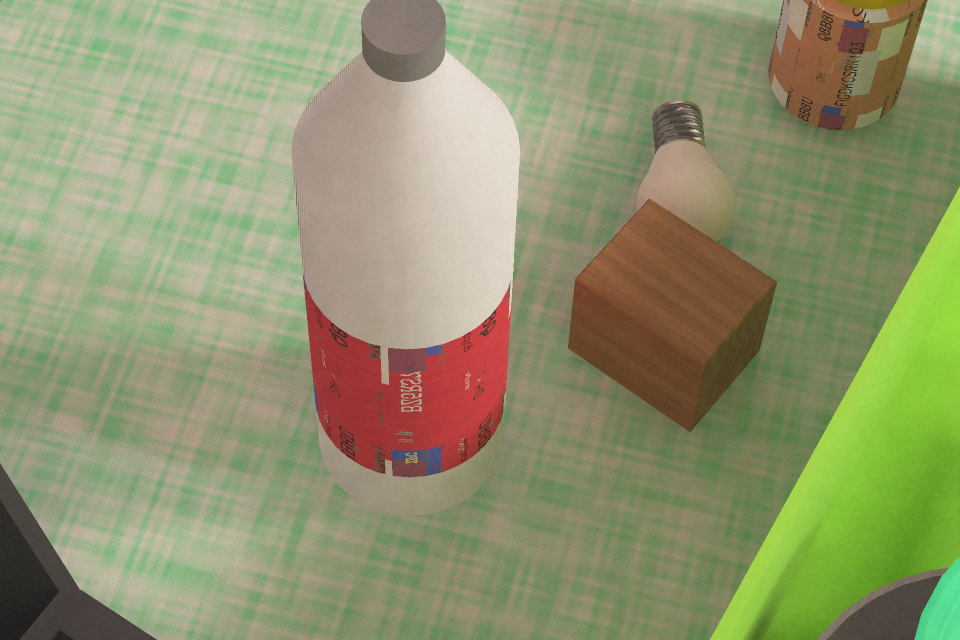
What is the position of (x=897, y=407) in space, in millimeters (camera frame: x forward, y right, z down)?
(1045, 200, 42)

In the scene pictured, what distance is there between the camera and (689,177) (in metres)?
1.058

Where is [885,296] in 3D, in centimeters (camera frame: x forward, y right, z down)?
(108.2, 20.1, -1.2)

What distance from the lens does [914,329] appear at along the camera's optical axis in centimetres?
96.9

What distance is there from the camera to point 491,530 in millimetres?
1013

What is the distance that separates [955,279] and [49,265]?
44.9 cm

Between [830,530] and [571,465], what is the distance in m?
0.124

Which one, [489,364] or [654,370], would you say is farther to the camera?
[654,370]

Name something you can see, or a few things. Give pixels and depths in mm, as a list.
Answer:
- block (669,314): 997 mm
- bottle (407,264): 828 mm

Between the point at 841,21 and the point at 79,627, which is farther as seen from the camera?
the point at 841,21

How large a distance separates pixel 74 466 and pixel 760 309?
33.0 cm

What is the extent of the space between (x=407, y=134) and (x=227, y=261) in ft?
1.024

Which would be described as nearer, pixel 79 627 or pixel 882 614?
pixel 882 614

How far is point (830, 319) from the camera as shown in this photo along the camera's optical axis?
3.526 feet

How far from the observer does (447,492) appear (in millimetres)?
1003

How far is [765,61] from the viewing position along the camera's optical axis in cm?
115.6

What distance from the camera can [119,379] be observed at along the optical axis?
3.446 ft

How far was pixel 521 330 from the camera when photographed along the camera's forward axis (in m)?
1.068
